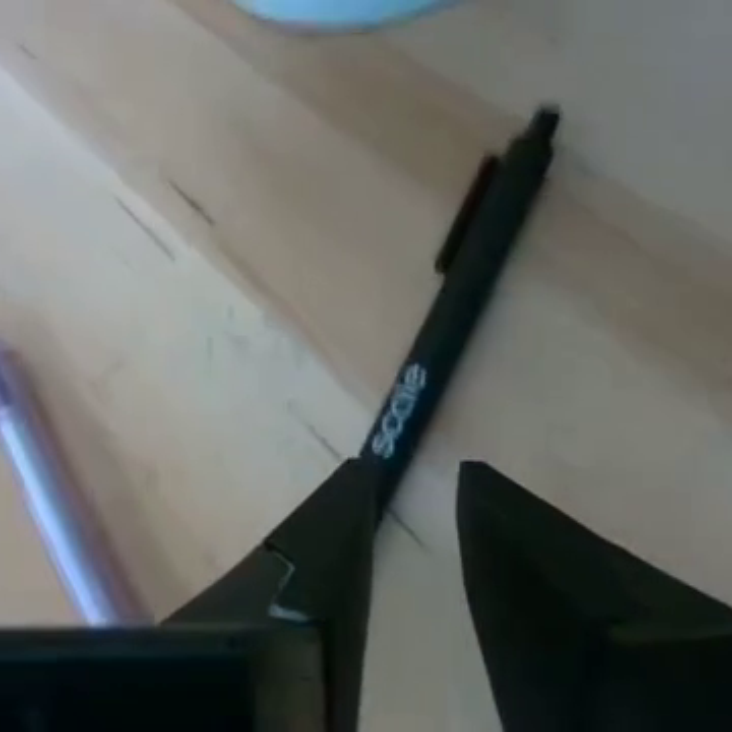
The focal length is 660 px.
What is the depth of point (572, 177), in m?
0.15
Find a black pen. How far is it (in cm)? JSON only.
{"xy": [456, 306], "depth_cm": 13.7}
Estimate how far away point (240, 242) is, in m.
0.16
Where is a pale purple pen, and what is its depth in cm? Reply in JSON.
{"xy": [35, 478], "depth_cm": 14.5}
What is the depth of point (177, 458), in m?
0.14
